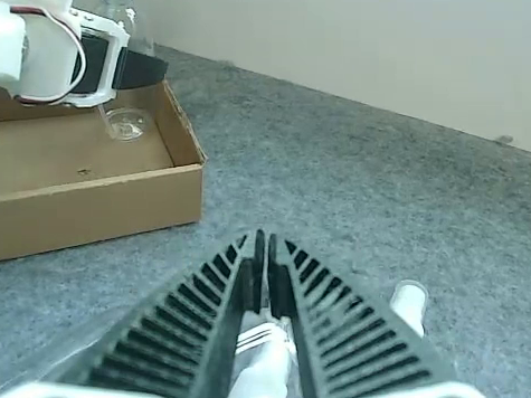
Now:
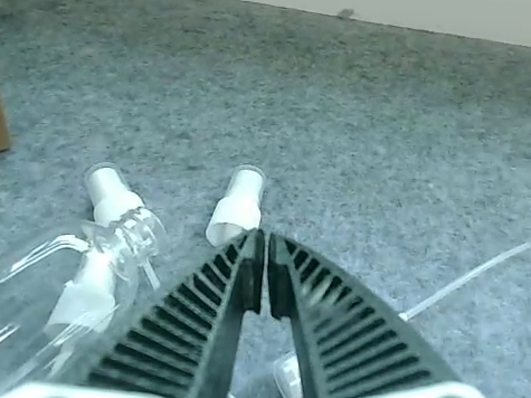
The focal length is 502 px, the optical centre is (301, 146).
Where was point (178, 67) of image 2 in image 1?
[343, 170]
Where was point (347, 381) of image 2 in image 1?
on the gripper
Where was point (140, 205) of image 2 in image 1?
hidden
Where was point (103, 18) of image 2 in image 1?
[280, 116]
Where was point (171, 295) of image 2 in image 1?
on the gripper
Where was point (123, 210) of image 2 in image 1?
hidden
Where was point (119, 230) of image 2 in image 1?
hidden
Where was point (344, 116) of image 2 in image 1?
[504, 246]
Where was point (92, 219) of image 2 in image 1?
hidden
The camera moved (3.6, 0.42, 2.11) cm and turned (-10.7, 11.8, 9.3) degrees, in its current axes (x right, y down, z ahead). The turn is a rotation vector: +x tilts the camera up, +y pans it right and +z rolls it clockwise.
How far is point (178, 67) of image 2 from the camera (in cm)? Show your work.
In image 1: (343, 170)
Lens distortion: small
With the camera's turn undone = (343, 170) rotated by (10.7, -11.8, -9.3) degrees = (235, 77)
Shift in x = 235 - 178 = 57 px
Pixels from centre = 235 - 301 = -66 px
Depth = (focal length * move right - pixels from centre * move ahead) / shift = (502 * 3.6 - (-66) * 2.11) / 57 = (1807.2 - (-139.26)) / 57 = 1946.46 / 57 = 34.1 cm
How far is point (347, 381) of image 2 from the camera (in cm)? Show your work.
In image 1: it moves with the camera, so can't triangulate
Estimated depth ~ 8.0 cm
